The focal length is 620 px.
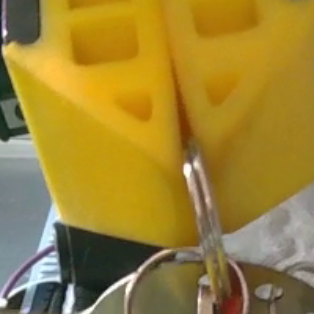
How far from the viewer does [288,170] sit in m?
0.094

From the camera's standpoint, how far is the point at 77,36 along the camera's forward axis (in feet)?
0.316

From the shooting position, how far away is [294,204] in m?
0.664

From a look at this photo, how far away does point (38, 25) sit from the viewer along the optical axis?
97 mm

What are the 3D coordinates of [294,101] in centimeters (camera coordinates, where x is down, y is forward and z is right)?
(-0.8, 9.0, 2.0)

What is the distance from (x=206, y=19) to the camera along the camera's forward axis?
9.7 cm

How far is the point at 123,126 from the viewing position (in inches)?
3.27

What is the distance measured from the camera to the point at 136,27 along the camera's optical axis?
0.096 meters

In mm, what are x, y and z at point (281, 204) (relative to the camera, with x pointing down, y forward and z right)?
(53, 664, 137)

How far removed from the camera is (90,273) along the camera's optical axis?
0.426m

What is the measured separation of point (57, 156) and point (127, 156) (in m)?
0.017

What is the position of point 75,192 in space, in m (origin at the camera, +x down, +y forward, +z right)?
(0.006, 0.098, -0.013)

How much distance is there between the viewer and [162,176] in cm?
8.1
